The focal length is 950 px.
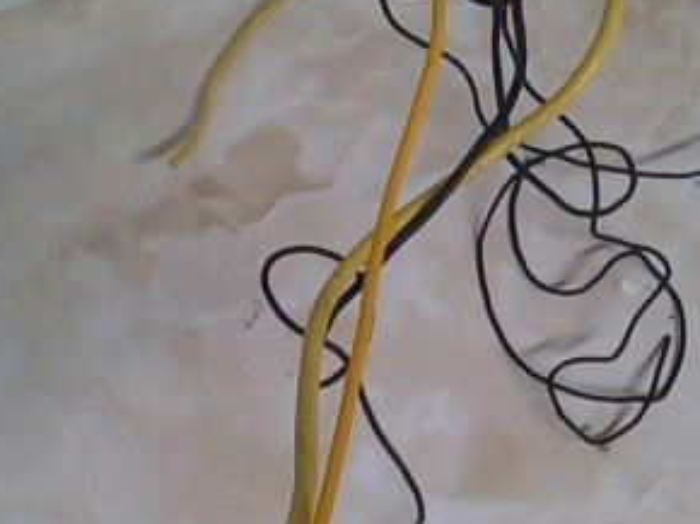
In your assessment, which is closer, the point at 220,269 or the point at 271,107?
the point at 220,269

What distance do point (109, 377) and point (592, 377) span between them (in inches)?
5.96

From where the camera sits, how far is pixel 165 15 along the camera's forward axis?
307 millimetres

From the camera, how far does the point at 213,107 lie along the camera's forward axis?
302 mm

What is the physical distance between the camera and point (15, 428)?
0.843ft

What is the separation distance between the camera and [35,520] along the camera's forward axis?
251 mm

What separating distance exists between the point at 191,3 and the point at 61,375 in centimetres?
12.9

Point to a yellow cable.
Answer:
(356,368)

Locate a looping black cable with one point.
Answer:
[585,274]

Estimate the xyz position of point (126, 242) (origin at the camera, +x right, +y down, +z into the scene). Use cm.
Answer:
(-6.7, -0.6, 28.1)

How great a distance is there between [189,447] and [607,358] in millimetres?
135

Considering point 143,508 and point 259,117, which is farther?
point 259,117

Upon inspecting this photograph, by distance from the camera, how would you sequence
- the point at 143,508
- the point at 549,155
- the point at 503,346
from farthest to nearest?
the point at 549,155
the point at 503,346
the point at 143,508

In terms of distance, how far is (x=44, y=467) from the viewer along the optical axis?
0.838 ft

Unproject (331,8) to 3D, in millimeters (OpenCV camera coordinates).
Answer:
(-7, -84, 324)

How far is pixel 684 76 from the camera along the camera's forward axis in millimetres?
352

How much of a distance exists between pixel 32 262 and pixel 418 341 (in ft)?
0.389

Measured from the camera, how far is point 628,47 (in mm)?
350

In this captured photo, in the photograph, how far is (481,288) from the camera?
1.006 ft
